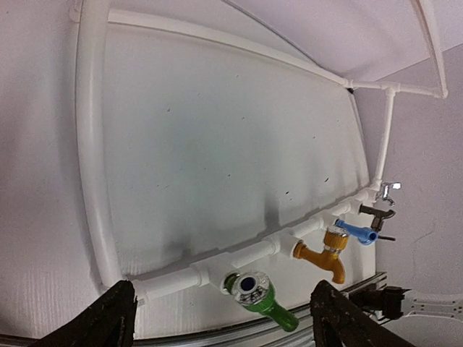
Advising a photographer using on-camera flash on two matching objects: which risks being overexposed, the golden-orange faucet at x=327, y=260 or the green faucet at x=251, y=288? the green faucet
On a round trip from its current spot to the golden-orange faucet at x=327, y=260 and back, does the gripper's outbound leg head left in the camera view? no
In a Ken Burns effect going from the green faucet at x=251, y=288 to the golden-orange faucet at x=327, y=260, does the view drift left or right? right
